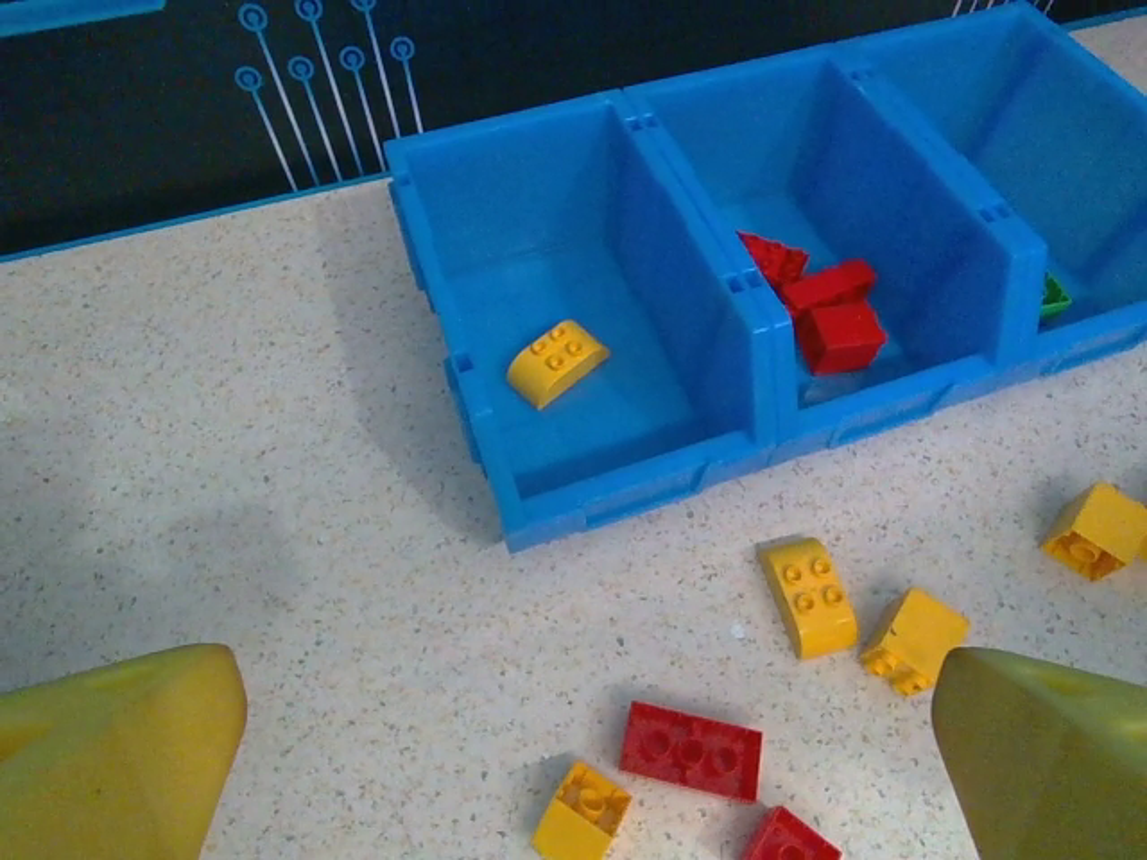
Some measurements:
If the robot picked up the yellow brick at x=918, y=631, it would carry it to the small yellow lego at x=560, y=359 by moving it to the left in the frame.
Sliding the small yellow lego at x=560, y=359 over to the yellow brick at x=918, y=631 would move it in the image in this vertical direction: down.
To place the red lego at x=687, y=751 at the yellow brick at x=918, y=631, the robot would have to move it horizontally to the right in the image.
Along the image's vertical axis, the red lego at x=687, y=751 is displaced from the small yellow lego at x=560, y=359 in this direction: down.
